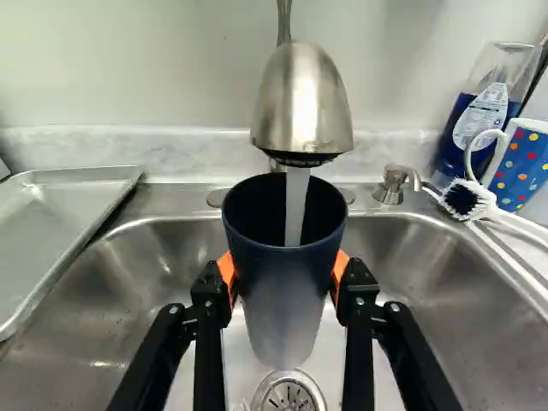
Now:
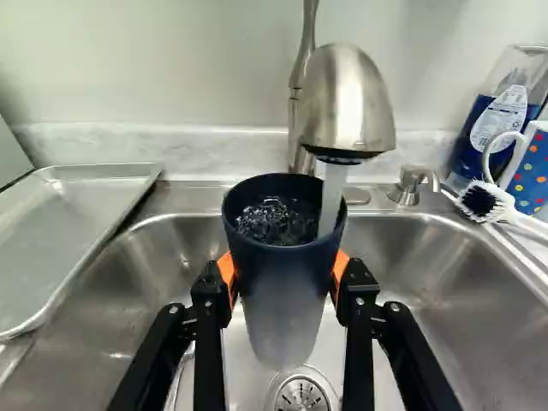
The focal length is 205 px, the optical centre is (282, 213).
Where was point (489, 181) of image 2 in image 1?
[471, 178]
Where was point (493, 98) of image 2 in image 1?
[474, 96]
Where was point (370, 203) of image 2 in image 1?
[355, 203]
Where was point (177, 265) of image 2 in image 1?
[158, 270]
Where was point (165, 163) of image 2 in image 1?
[146, 166]
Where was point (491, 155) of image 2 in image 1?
[473, 153]
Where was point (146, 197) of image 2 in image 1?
[126, 201]
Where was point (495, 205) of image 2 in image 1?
[477, 203]
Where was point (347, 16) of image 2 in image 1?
[326, 15]
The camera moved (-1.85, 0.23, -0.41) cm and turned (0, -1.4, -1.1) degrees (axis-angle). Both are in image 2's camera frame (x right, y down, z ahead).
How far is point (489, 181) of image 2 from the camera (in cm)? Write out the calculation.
Same point in image 1: (471, 178)
Lens distortion: small
Corrected for the turn = (471, 178) rotated by (0, 1.4, 1.1) degrees = (481, 181)
Shift in x = 481 - 489 = -8 px, too small to triangulate
Depth ≈ 33.6 cm
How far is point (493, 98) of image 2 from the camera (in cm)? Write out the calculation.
Same point in image 1: (474, 96)
Lens distortion: too large to triangulate
Depth ≈ 32.3 cm
